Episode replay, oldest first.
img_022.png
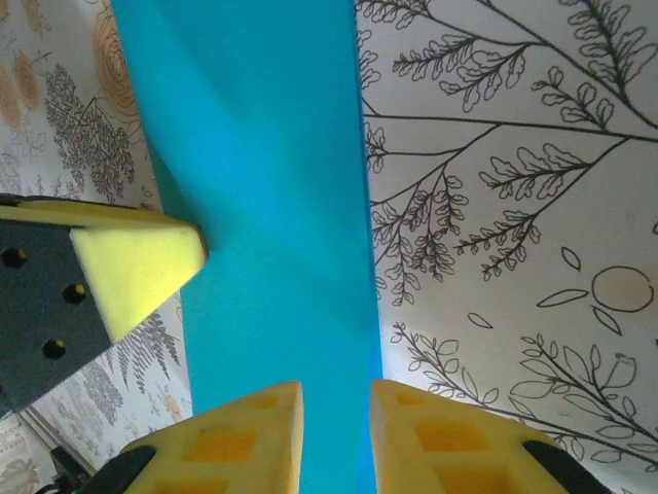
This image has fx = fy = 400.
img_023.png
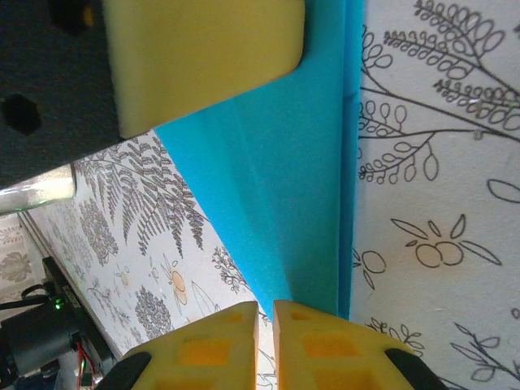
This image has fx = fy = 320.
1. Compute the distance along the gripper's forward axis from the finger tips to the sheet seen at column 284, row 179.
0.008 meters
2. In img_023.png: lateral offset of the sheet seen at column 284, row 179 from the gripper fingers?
0.005 meters to the right
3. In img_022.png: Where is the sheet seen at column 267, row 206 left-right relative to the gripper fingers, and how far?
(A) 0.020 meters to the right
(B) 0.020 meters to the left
(B) 0.020 meters to the left
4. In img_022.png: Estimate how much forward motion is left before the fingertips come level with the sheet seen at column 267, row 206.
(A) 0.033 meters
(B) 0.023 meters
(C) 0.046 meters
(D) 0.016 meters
(C) 0.046 meters
